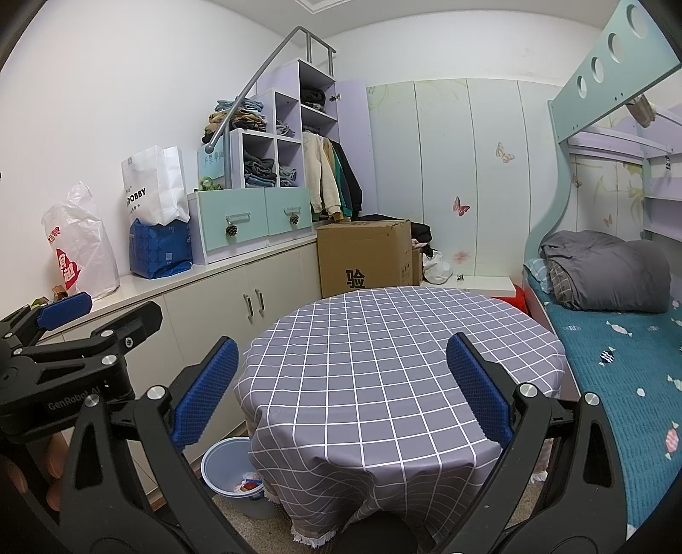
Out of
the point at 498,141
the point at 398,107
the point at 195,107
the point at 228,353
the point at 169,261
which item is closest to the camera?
the point at 228,353

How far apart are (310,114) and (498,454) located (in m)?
1.929

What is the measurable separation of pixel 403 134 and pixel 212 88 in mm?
1351

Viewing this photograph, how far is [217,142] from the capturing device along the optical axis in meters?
1.052

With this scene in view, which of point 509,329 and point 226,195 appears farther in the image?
point 226,195

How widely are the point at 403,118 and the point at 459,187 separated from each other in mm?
654

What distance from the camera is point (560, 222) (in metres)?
1.331

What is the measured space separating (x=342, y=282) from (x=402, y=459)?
47.79 inches

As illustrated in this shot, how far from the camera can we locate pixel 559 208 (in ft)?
4.298

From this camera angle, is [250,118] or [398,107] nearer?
[250,118]

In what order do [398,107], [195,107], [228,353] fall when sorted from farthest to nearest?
[398,107], [195,107], [228,353]

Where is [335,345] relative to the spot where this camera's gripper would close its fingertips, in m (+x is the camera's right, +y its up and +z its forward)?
(-0.014, -0.113, 0.330)

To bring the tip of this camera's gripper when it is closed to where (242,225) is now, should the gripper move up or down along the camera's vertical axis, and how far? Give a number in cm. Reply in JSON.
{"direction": "up", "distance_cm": 20.6}

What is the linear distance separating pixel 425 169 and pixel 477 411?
1887mm

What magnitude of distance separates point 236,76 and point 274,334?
1.695 meters

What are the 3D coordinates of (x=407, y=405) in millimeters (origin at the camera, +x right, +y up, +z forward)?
(81, -180, 290)

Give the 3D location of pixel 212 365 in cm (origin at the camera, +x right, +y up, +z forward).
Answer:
(-4.9, -3.9, 8.5)

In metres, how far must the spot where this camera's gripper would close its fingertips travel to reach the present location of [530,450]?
0.101

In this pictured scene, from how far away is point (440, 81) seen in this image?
149.2cm

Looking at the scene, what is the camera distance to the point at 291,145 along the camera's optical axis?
1450 millimetres

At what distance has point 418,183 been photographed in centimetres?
178.0

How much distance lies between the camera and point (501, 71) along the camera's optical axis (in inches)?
49.68

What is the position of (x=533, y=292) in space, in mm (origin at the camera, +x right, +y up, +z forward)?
(1148, -182, 1281)

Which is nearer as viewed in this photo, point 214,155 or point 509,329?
point 509,329

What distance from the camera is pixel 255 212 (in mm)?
1169

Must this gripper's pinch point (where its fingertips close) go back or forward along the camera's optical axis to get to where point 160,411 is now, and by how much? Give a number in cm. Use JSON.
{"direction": "back", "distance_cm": 7.3}

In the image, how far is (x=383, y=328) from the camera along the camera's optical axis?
50.8 cm
